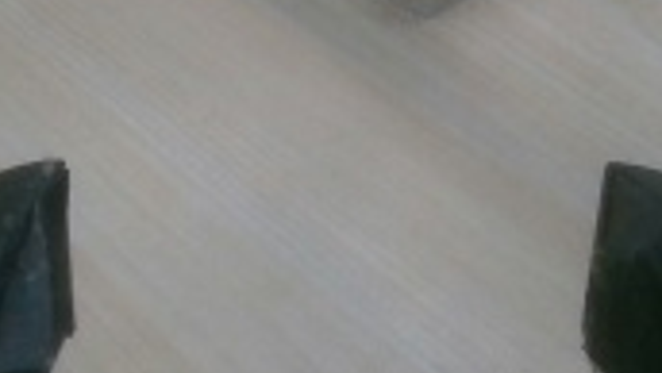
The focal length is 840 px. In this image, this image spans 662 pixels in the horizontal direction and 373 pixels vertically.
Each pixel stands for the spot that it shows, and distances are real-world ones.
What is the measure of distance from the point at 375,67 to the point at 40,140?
8.9cm

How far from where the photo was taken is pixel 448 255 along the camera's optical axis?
0.620 feet

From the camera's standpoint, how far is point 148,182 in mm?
202

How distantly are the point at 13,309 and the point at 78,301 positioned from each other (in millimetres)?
111

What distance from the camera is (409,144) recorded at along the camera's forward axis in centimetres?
20.5

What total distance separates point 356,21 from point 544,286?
88 mm

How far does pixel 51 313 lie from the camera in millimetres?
91

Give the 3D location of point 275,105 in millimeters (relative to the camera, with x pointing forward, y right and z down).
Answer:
(213, -15, -21)

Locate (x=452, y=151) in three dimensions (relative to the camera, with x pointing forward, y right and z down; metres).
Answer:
(0.203, 0.028, -0.008)

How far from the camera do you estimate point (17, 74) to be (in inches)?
8.75

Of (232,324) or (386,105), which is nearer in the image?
(232,324)

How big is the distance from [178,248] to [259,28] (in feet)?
0.227

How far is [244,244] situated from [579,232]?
7.5cm

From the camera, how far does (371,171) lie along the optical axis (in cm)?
20.2

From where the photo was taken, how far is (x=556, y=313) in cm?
18.1

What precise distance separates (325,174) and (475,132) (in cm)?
3.8

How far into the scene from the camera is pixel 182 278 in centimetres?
18.8

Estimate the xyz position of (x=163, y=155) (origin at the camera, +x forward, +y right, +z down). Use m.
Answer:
(0.206, -0.042, -0.008)

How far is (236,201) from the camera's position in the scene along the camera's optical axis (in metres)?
0.198
